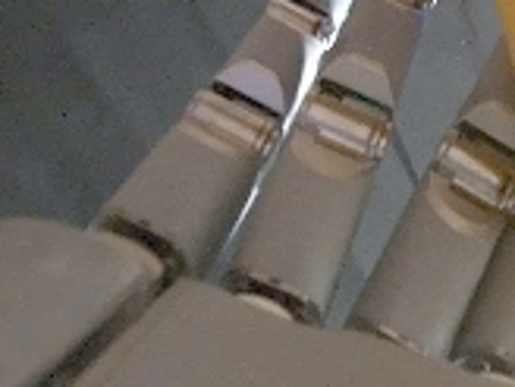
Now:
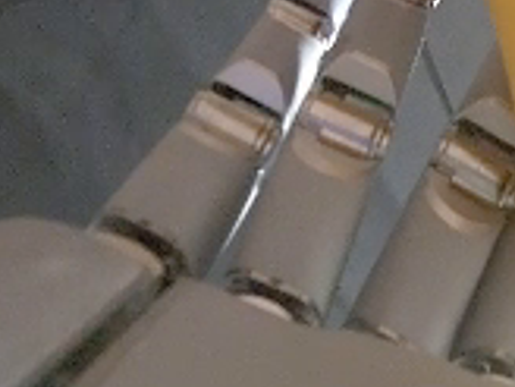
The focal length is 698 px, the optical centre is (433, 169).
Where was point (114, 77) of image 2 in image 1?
[78, 178]
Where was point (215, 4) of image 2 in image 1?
[180, 102]
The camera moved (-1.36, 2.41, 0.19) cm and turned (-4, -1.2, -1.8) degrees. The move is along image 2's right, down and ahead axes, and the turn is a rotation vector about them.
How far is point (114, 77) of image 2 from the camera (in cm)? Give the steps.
Match in image 1: (78, 178)
Lens distortion: small, but non-square pixels can throw off triangulation
Depth by eye ≈ 49.4 cm
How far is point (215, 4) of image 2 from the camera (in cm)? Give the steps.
Match in image 1: (180, 102)
Lens distortion: small, but non-square pixels can throw off triangulation
Depth by eye ≈ 51.1 cm
